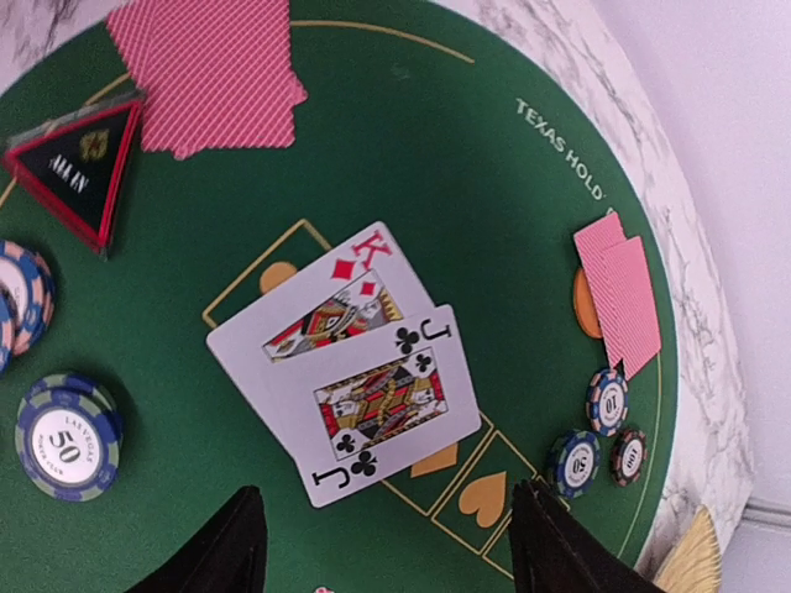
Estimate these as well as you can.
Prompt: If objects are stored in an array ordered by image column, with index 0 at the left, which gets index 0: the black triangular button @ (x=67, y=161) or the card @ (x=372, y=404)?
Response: the black triangular button

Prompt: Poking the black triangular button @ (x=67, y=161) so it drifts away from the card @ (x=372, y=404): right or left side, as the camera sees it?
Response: right

